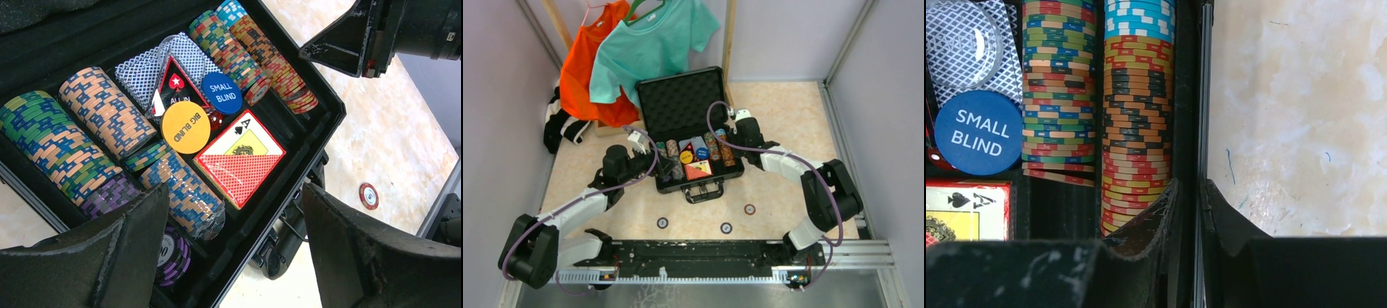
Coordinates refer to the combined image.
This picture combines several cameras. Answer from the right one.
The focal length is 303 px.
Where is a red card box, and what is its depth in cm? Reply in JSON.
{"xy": [953, 213], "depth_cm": 17.5}
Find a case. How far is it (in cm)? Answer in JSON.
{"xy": [1192, 57], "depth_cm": 16.5}
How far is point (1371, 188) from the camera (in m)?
0.204
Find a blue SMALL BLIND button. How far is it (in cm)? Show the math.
Pixel: (978, 132)
Endpoints: (978, 90), (978, 174)
Size in the image = 174 − 90 = 84 px
Physical size ≈ 4.8 cm
Depth = focal length × physical size / size in the image = 303 × 4.8 / 84 = 17.3 cm
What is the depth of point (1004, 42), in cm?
17.0
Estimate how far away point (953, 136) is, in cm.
16.8
